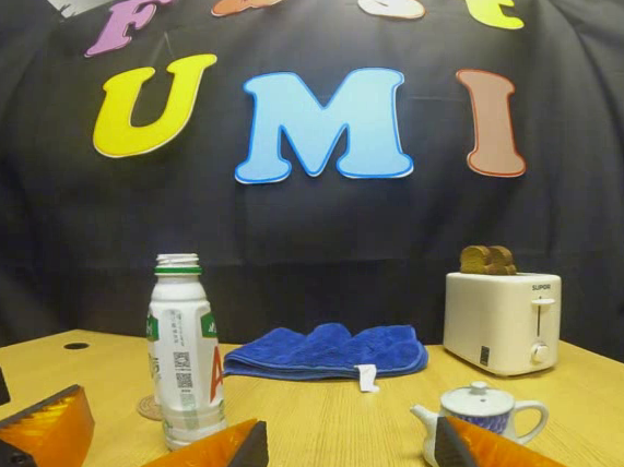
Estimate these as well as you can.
- Measure the straight-line distance from the surface at (576, 399) to the surface at (577, 109). Report lengths in cm. A rough figure will do. Digits only.
= 80
- Does the surface at (577, 109) lie beyond 120 cm of the camera?
= No
- Of the surface at (519, 350) and the surface at (411, 295), which one is farther from the camera?
= surface at (411, 295)
